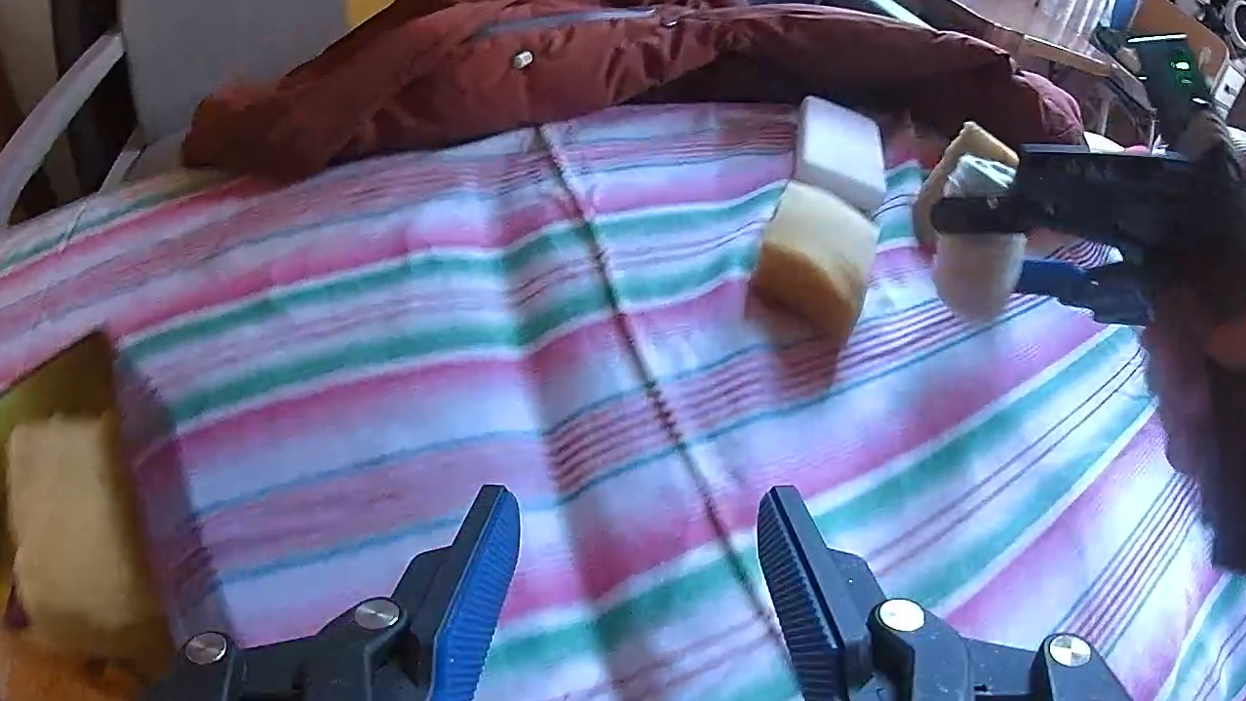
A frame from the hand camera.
[request] Which way should a virtual pan shift the view, left or right, so that the white foam block @ (837, 139) drifts toward the centre?
[reply] Right
[request] One statement says the yellow sponge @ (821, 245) is right of the image centre; another says it is left. Which should be accepted, the second or the first?
[reply] The first
[request] Which way should the wrist camera pan, right or left, to bring the white foam block @ (837, 139) to the middle of the image?
[reply] Right
[request] Which half of the photo should I crop off to keep the yellow sponge, left or right?
[reply] Left
